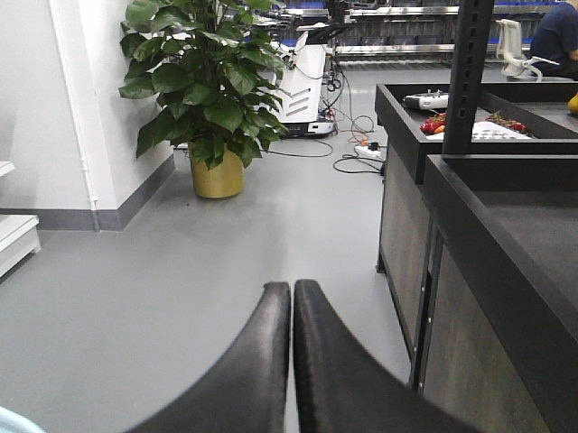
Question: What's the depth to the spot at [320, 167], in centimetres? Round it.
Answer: 309 centimetres

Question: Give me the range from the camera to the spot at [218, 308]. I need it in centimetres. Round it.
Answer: 167 centimetres

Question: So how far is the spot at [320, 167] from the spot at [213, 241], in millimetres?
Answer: 1195 millimetres

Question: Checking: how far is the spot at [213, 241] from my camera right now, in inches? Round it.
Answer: 84 inches

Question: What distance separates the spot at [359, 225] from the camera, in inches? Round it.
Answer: 90 inches

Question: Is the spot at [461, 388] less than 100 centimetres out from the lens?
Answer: yes

